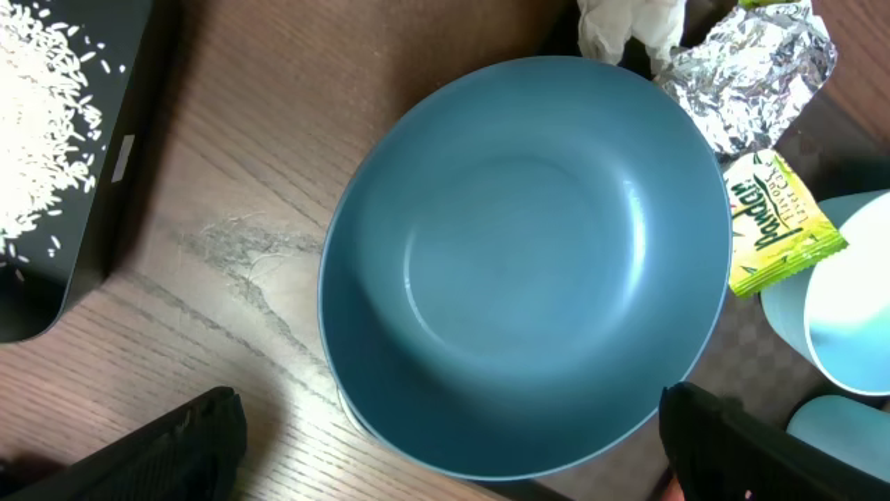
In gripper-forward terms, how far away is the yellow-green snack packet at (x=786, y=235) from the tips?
5.5 inches
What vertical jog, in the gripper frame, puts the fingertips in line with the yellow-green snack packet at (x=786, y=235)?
0.9 inches down
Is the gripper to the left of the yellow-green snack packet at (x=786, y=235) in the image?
yep
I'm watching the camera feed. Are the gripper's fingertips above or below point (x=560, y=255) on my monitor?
below
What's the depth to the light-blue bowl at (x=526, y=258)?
10.0 inches
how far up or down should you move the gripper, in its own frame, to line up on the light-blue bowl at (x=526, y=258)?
1.7 inches down
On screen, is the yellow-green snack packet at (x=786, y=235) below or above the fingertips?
above
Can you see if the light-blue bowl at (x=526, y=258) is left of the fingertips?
nope
